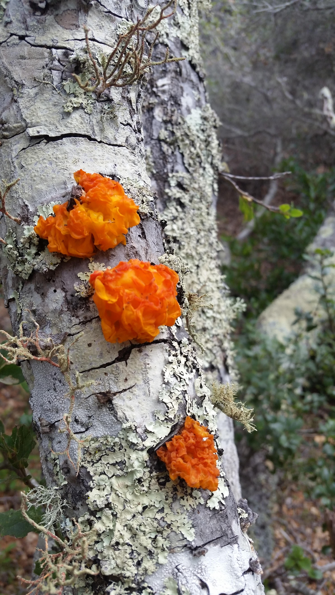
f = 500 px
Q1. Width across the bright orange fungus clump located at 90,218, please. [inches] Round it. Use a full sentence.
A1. A grasp on the bright orange fungus clump located at 90,218 requires a jaw opening of about 2 inches.

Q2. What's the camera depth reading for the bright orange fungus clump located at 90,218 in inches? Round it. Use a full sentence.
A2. From the viewpoint of this photo, the bright orange fungus clump located at 90,218 is 11 inches away.

